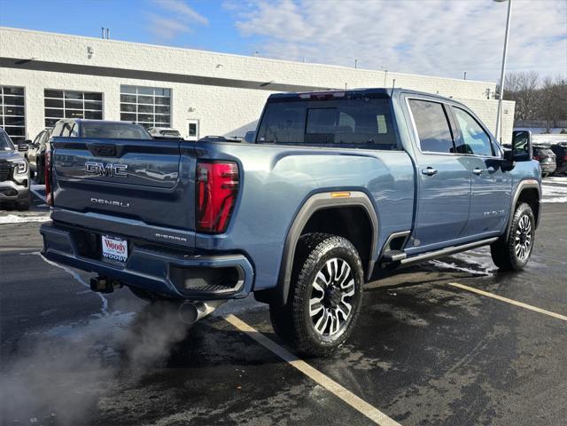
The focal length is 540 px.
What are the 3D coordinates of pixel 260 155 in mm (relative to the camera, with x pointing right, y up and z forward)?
(-141, 357, 3352)

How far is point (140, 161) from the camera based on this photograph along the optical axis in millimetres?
3479

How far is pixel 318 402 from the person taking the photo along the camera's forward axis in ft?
11.0

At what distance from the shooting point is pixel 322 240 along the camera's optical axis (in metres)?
3.88

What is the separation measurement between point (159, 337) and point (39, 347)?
89cm

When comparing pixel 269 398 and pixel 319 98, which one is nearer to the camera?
pixel 269 398

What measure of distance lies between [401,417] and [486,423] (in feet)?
1.60

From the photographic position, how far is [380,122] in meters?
4.84

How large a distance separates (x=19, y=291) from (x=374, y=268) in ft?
11.8

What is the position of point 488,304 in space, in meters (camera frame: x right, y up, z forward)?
(2.09, -0.93, 5.47)

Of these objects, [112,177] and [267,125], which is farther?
[267,125]

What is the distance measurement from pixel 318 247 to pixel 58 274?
374cm

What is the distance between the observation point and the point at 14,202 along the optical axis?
37.2 ft

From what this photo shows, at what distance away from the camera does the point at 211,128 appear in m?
35.6

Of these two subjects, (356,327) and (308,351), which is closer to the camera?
(308,351)

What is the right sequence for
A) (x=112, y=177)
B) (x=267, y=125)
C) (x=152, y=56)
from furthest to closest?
(x=152, y=56), (x=267, y=125), (x=112, y=177)

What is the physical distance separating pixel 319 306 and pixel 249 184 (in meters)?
1.19

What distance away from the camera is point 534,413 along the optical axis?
10.7 feet

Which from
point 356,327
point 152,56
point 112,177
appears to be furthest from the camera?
point 152,56

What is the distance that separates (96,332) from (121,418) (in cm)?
149

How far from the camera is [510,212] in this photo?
6355mm

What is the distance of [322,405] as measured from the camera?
130 inches

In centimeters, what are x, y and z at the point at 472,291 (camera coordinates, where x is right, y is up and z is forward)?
(210, -87, 596)
